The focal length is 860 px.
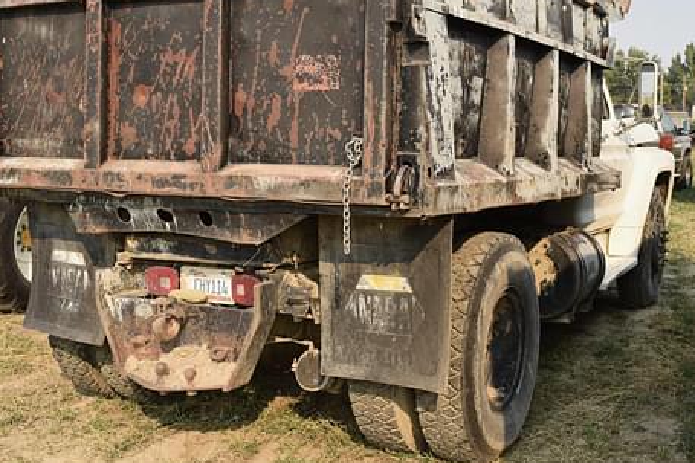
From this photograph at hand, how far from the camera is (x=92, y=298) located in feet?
15.1

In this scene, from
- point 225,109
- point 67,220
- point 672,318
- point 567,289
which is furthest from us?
point 672,318

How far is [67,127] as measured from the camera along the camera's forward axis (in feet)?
14.1

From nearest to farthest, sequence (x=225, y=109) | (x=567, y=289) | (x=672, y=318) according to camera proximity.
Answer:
(x=225, y=109) < (x=567, y=289) < (x=672, y=318)

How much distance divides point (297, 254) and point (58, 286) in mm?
1552

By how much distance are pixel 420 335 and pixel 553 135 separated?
71.2 inches

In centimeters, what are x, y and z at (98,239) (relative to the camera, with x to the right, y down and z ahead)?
(-131, 4, 450)

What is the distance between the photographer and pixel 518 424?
14.9 ft

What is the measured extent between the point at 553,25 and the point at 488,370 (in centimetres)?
213

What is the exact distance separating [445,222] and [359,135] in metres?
0.57

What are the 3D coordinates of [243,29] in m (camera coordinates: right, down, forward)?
(-0.46, -0.89, 3.76)

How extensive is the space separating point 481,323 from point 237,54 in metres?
1.71

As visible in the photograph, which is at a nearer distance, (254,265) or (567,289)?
(254,265)

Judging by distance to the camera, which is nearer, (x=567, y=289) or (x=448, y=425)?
(x=448, y=425)

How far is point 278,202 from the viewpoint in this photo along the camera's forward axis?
3.68m

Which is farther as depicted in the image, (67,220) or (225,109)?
(67,220)

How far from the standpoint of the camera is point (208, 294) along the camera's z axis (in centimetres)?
416

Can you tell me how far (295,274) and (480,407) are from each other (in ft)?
3.59

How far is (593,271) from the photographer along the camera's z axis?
20.2 ft

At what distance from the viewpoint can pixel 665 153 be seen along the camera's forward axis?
8338 millimetres

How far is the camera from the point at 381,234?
12.5 feet

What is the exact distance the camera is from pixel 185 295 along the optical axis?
165 inches

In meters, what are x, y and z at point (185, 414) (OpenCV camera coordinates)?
(-0.94, 1.06, 4.98)
